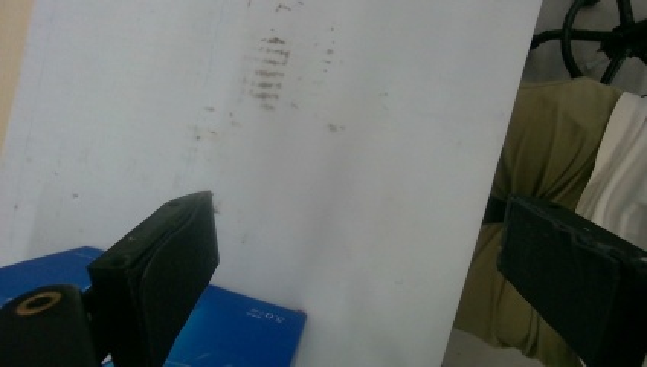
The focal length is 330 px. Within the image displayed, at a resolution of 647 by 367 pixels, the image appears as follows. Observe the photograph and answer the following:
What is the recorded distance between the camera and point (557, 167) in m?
0.418

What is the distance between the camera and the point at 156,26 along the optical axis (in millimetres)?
339

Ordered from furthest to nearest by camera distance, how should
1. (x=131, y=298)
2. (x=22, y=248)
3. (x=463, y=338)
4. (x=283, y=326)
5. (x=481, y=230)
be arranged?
(x=463, y=338) > (x=481, y=230) > (x=22, y=248) > (x=283, y=326) > (x=131, y=298)

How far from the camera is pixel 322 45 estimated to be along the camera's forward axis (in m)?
0.327

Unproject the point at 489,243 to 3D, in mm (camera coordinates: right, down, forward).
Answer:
(221, 80, 443)

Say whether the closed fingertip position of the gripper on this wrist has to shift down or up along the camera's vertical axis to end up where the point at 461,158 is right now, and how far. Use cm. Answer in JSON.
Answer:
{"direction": "up", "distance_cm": 3.2}

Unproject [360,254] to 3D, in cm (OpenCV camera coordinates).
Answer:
(3.6, 7.0, 32.8)

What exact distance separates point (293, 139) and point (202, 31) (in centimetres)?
14.6

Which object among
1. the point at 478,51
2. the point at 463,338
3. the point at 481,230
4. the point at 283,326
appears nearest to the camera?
the point at 283,326

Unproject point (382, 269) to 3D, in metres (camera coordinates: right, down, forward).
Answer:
(0.057, 0.085, 0.326)

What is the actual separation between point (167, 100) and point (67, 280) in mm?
186

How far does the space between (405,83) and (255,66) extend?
14.9 cm

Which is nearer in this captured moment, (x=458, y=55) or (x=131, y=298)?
(x=131, y=298)

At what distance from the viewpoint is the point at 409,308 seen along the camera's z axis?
32.5 cm

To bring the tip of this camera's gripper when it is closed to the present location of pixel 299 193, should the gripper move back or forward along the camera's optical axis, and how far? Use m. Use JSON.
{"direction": "forward", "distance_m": 0.218}

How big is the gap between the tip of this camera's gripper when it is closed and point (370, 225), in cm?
21.9

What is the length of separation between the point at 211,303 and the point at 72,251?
154 mm

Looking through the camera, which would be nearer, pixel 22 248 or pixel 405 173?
pixel 405 173

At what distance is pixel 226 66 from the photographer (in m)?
0.334

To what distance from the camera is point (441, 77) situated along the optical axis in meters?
0.320

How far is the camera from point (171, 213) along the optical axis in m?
0.081

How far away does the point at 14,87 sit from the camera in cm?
35.5

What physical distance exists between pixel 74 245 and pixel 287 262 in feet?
0.760

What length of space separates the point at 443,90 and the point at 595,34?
2.609 ft

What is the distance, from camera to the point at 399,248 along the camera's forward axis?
0.325 m

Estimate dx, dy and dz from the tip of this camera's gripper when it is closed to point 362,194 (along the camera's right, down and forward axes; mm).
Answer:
(28, 3, 214)

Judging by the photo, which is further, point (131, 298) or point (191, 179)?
point (191, 179)
